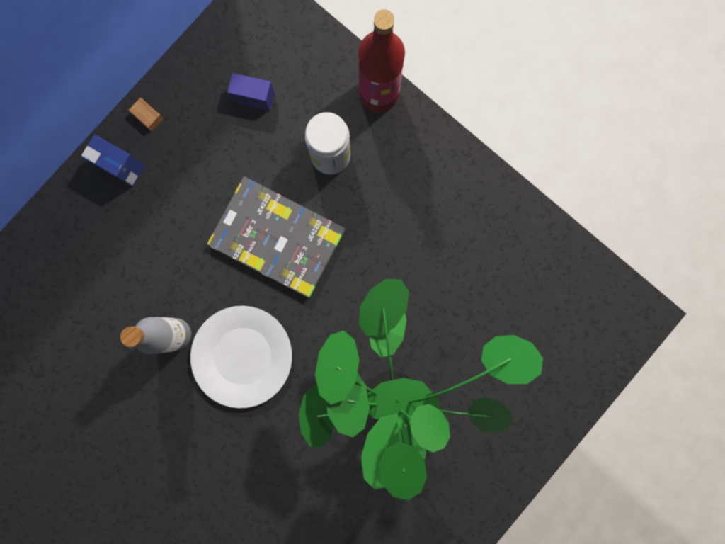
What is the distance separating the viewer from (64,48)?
3.807 ft

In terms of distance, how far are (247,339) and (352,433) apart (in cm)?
33.9

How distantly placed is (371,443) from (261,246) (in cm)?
44.5

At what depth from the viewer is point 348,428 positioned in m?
0.949

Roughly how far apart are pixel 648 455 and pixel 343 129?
1447 mm

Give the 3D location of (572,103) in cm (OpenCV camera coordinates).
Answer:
(64.7, -52.1, 202.3)

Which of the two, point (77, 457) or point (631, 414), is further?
point (631, 414)

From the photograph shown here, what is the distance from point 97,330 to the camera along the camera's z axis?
120.8 centimetres

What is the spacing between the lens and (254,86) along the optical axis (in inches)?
46.76

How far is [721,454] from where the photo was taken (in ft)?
6.354

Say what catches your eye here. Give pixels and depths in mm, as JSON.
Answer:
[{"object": "bottle", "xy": [157, 335], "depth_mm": 1042}, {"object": "box", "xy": [113, 160], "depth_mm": 1146}]

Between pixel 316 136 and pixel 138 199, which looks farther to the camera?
pixel 138 199

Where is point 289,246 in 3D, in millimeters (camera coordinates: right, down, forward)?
(-133, -47, 1198)

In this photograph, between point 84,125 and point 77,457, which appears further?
point 84,125

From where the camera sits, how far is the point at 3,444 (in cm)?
119.1

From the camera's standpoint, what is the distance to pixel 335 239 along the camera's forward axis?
119.9 cm

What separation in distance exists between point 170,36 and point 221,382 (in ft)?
2.483

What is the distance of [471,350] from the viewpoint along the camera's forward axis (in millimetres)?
1205
